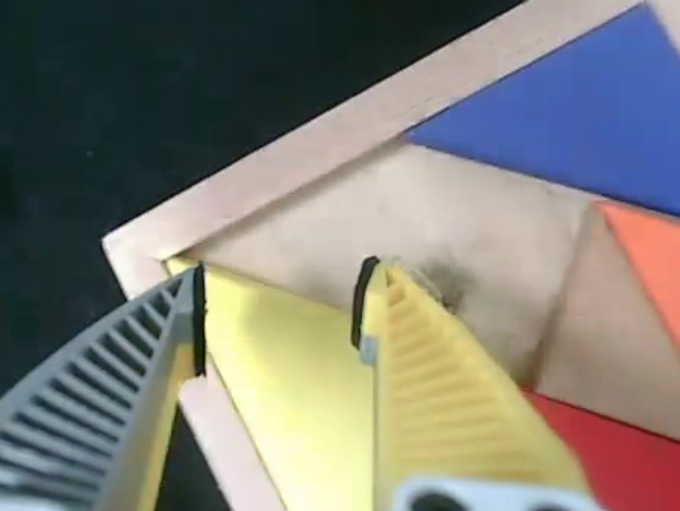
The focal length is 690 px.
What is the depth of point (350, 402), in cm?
14.0
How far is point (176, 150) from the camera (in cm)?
14.5
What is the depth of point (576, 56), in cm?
13.1
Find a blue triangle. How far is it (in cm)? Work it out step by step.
Location: (608, 117)
Opposite edges: (572, 187), (619, 16)
Span in pixels = sqrt((619 - 572)**2 + (187 - 16)**2) = 177 px
Physical span ~ 3.3 cm
Distance = focal length * physical span / span in pixels = 690 * 3.3 / 177 = 12.9 cm
